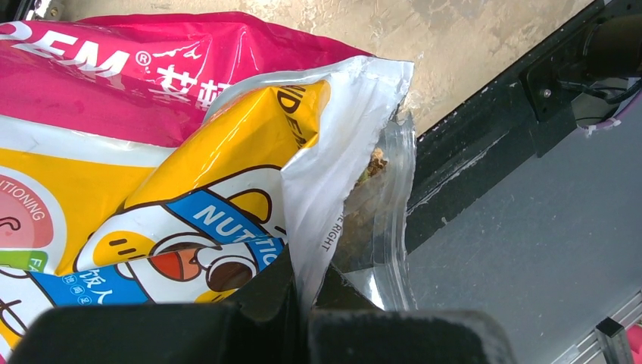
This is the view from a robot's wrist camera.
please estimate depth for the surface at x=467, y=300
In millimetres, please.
440 mm
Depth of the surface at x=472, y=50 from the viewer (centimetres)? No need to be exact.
34 cm
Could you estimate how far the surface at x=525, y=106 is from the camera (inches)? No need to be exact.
15 in
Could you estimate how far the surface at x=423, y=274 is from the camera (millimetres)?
402 mm
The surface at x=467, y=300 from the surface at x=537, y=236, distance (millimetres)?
132 mm
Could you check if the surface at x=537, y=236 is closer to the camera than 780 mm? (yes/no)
yes
